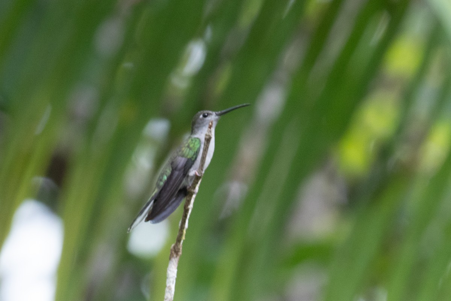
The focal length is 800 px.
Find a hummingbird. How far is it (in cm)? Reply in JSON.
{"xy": [180, 169], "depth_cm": 57.1}
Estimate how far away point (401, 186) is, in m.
0.57
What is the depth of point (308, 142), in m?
0.55
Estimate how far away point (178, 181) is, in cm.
56.6
